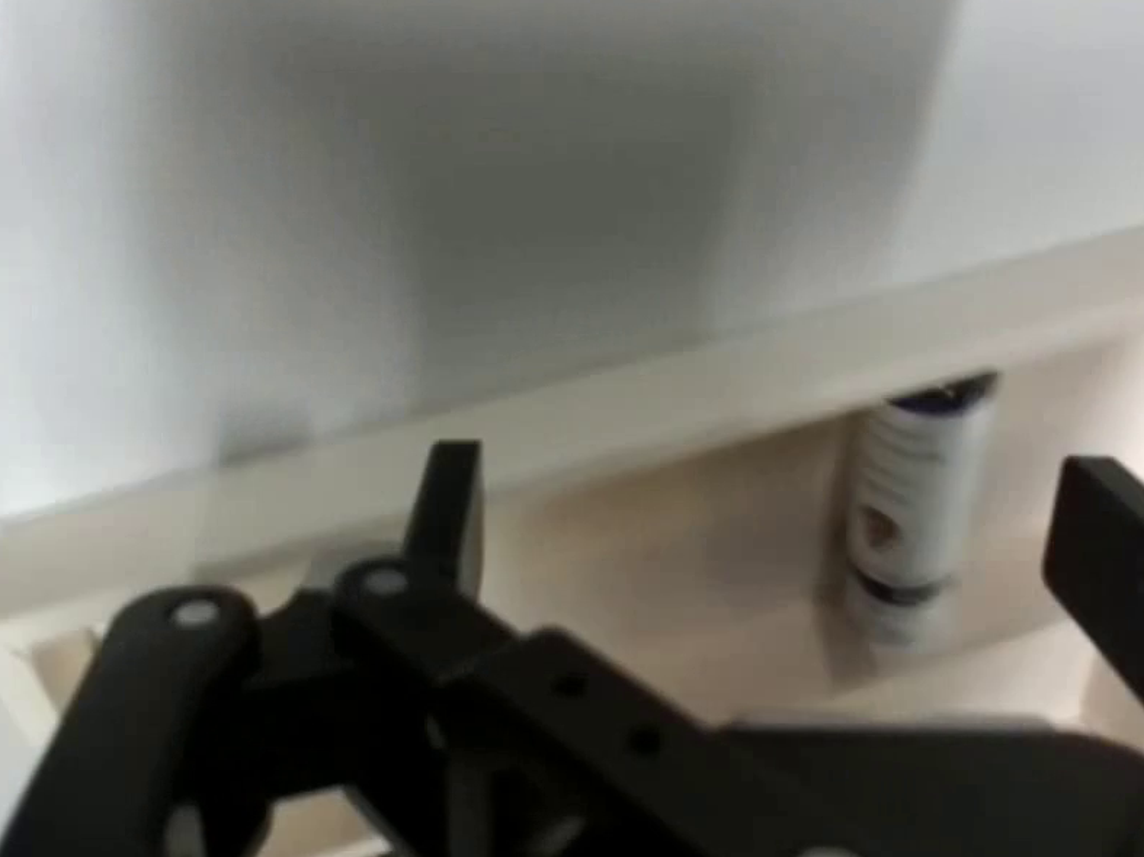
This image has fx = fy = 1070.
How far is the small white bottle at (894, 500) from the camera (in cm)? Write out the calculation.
Actual span ≈ 2.5 cm
Opposite edges: (849, 492), (973, 515)
Span in the image = sqrt((973 - 849)^2 + (515 - 492)^2) = 126 px
Depth = focal length * actual span / span in the image = 1070 * 2.5 / 126 = 21.2 cm
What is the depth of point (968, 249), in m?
0.207
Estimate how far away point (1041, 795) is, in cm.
8.8
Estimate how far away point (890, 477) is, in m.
0.212
